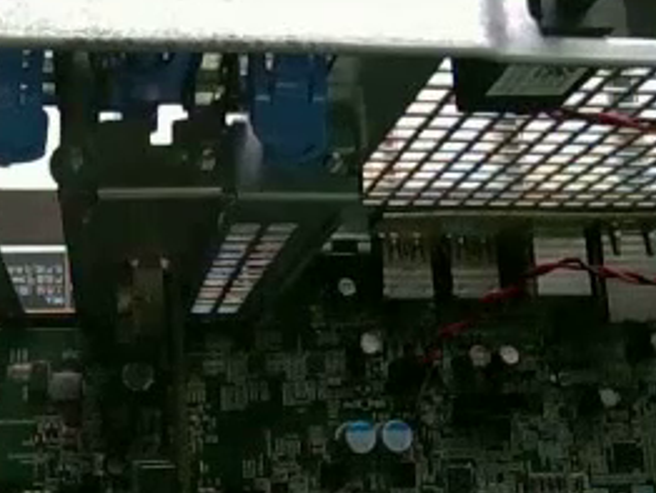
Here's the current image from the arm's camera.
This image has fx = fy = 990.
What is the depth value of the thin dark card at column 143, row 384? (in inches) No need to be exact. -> It's 10 inches away.
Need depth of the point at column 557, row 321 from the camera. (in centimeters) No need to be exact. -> Roughly 28 centimeters.
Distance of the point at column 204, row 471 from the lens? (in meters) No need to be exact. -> Close to 0.25 meters.
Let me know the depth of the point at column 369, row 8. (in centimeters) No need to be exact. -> Around 12 centimeters.
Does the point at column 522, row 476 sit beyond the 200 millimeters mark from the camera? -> yes
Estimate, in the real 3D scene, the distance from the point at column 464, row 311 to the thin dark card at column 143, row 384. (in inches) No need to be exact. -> I get 3 inches.
